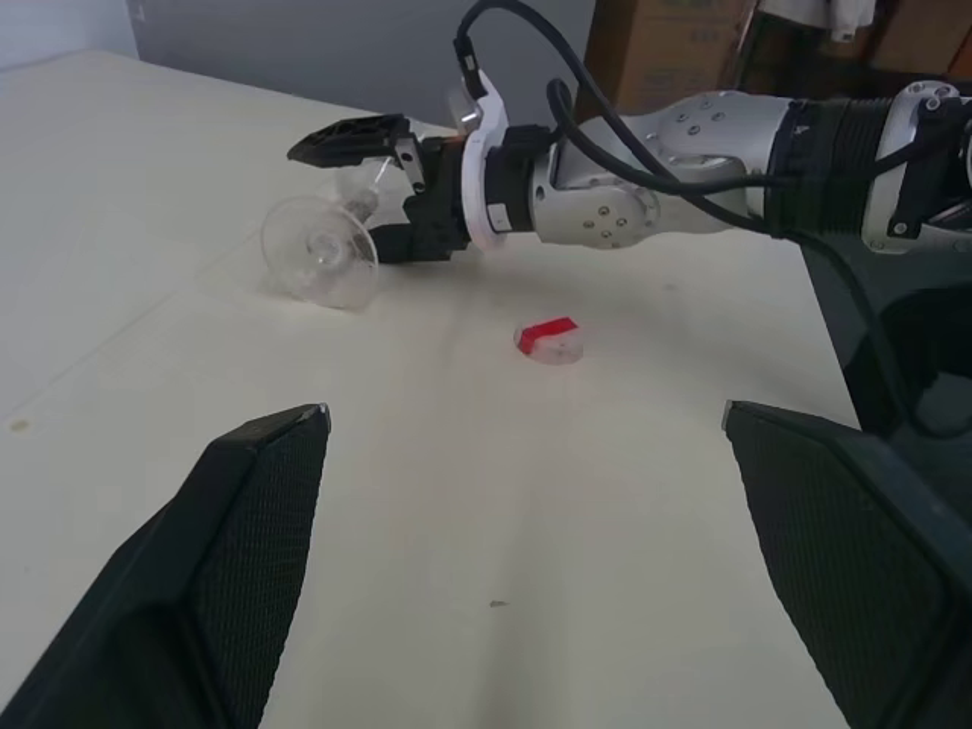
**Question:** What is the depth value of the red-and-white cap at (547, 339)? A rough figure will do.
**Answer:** 0.33 m.

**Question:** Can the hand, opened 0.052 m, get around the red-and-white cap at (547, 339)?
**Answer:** Yes.

